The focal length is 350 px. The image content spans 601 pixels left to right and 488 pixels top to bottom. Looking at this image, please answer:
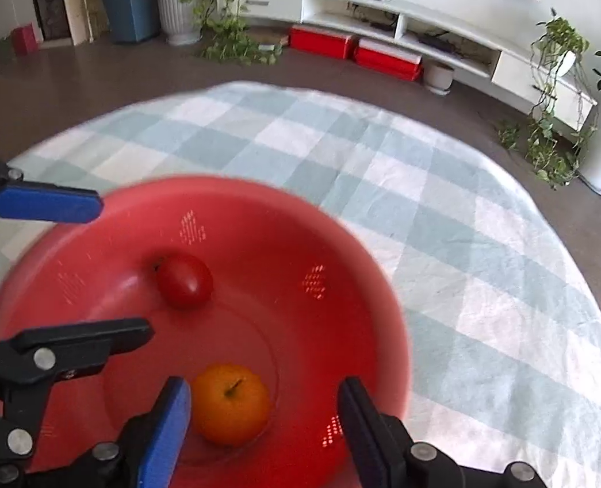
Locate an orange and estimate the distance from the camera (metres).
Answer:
[231, 404], 0.138 metres

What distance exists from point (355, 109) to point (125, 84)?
1.602 metres

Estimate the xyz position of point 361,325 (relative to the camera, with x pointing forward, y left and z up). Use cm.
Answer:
(15.6, -2.8, -3.6)

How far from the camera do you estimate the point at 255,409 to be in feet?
0.462

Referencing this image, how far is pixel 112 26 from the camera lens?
6.003ft

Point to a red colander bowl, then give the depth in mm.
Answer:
(376, 310), 152 mm

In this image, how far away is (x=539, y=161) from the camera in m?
1.342

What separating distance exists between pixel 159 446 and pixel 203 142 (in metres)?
0.289

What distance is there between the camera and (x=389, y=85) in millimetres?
1636

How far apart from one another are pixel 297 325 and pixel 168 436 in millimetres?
116

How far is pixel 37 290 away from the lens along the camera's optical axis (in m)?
0.142

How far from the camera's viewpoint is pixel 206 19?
1696mm

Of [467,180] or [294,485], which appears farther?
[467,180]

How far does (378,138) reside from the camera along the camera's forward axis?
1.153 feet

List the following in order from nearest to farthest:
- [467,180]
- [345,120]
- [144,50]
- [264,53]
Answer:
[467,180] < [345,120] < [264,53] < [144,50]

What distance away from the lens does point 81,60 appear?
1.838 m

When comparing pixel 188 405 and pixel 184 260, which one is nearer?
pixel 188 405

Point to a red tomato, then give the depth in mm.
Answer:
(183, 279), 187 mm

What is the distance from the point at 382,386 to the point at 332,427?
0.106 ft

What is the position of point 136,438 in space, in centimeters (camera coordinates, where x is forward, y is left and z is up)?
(7.2, 4.1, -4.8)
